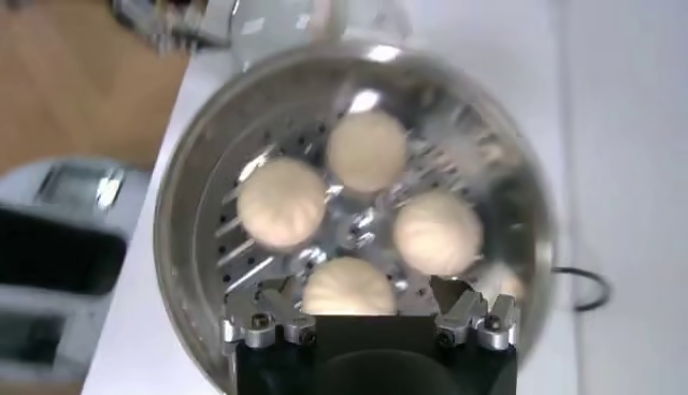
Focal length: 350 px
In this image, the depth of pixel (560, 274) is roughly 48.5 centimetres.
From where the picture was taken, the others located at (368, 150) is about 30.8 centimetres away.
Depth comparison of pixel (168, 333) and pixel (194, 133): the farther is pixel (168, 333).
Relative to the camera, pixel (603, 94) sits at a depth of 56.9 centimetres.
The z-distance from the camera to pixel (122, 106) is 113.1 centimetres.
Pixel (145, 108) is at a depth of 114.0 centimetres.
